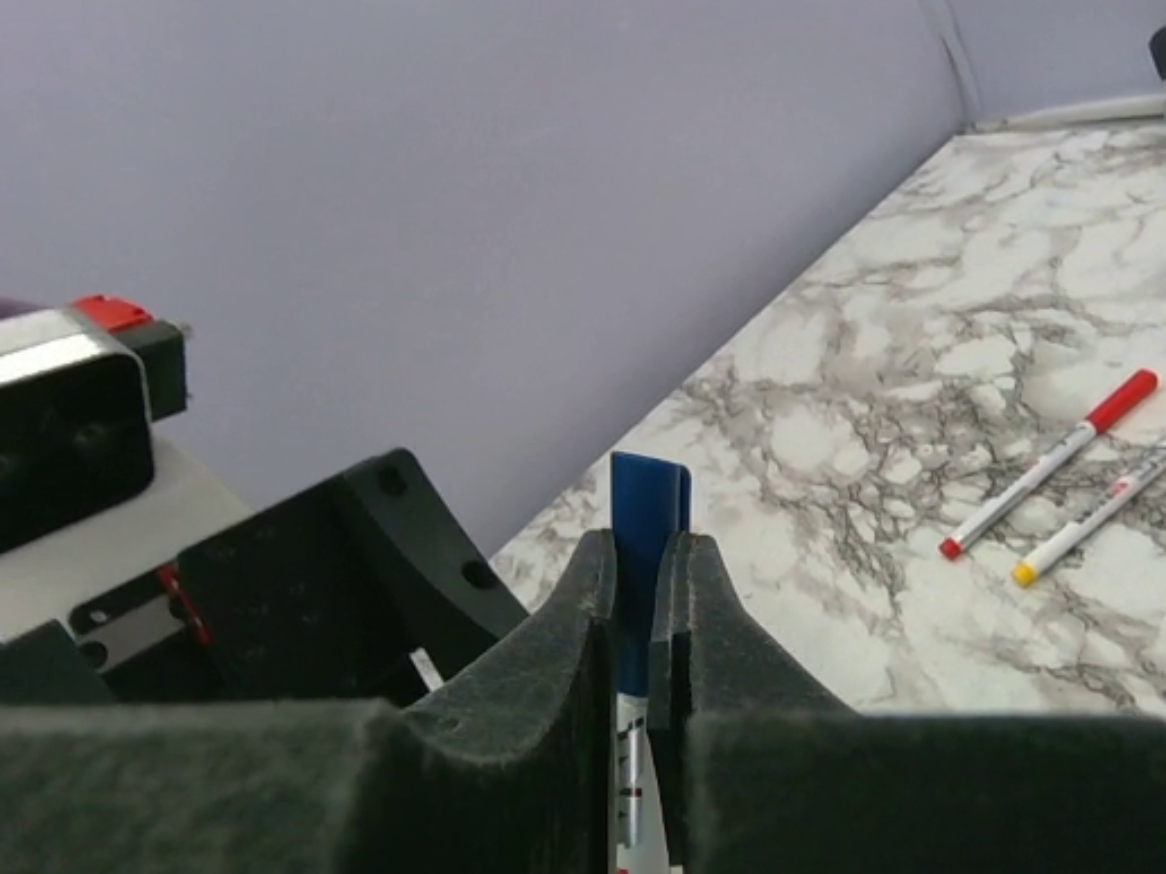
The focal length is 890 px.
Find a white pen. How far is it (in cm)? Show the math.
Location: (1135, 389)
Edge pixels: (942, 553), (1154, 373)
Size in pixels = sqrt((1154 - 942)^2 + (553 - 373)^2) = 278 px
True size ≈ 14.3 cm
Depth = focal length * true size / size in pixels = 890 * 14.3 / 278 = 45.8 cm
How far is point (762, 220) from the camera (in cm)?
79.7
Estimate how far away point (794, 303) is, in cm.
76.1
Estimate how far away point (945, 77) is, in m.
0.84
